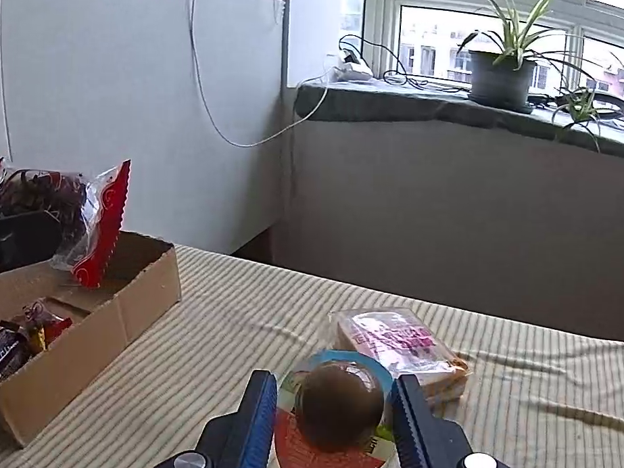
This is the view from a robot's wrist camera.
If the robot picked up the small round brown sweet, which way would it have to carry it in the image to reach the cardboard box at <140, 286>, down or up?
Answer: Up.
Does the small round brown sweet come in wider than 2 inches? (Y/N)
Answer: N.
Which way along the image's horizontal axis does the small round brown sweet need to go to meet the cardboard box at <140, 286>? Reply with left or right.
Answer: Left.
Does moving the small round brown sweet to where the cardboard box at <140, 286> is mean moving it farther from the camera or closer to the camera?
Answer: Farther.
